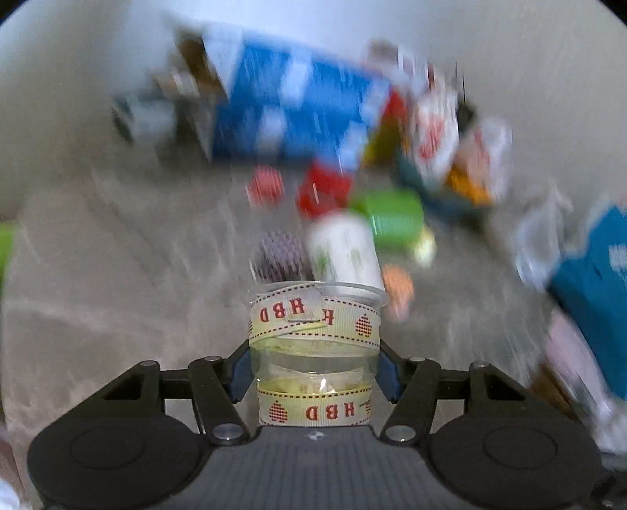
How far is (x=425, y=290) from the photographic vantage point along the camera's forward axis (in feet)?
1.129

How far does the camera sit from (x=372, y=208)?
0.334m

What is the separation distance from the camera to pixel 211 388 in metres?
0.080

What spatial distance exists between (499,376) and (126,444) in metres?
0.110

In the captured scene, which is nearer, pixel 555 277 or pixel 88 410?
pixel 88 410

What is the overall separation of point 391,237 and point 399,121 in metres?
0.376

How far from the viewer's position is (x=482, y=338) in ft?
1.028

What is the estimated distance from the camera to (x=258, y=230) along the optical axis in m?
0.321

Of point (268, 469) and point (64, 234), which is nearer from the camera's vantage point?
point (268, 469)

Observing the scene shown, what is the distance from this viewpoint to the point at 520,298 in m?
0.427

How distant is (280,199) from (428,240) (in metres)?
0.211

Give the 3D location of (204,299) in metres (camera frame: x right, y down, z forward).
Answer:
(-0.091, 0.017, 0.233)

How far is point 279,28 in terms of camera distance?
19.02 inches

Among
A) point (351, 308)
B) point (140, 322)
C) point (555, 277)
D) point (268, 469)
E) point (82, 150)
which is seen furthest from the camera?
point (555, 277)

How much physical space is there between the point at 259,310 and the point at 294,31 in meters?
0.706

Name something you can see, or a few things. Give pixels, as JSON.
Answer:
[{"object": "clear plastic cup", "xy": [313, 345]}]

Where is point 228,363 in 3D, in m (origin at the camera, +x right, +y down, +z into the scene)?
(-0.034, 0.033, 0.108)

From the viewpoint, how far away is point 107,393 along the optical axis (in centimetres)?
6.7
